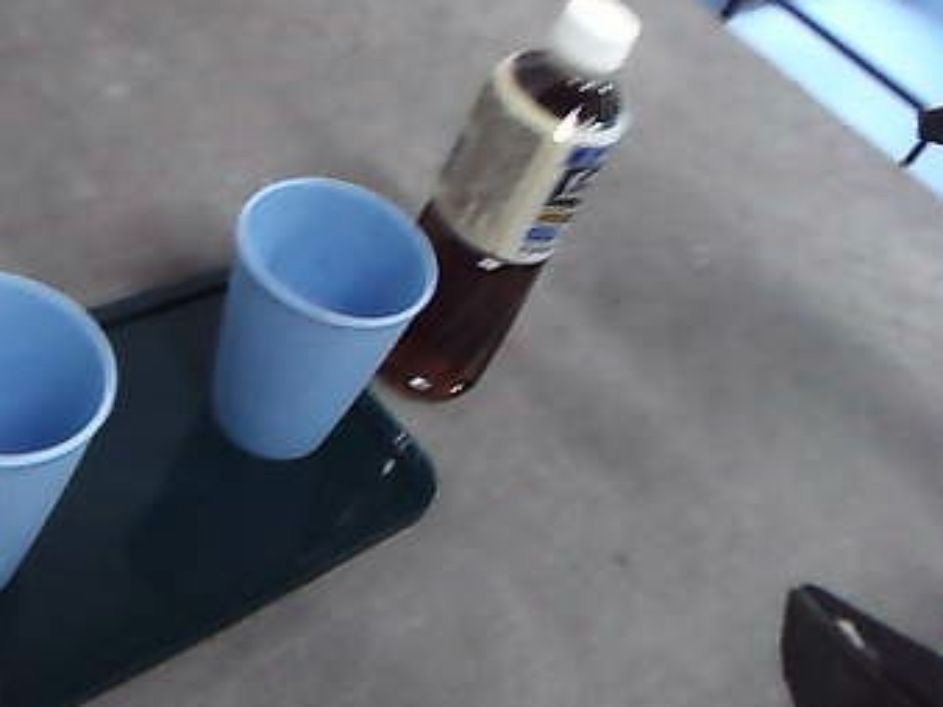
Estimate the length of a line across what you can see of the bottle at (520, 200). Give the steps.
Physical size: about 6.1 cm
Edge pixels: (448, 159), (566, 227)
Size in the image = sqrt((566 - 448)^2 + (227 - 159)^2) = 136 px
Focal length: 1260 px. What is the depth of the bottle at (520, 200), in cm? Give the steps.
Distance from the camera = focal length * physical size / size in the image = 1260 * 6.1 / 136 = 56.5 cm
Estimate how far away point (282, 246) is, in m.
0.560
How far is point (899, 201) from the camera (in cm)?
96.2
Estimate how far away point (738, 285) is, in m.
0.814
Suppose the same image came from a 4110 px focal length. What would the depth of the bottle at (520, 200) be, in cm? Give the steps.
Distance from the camera = focal length * physical size / size in the image = 4110 * 6.1 / 136 = 184.3 cm
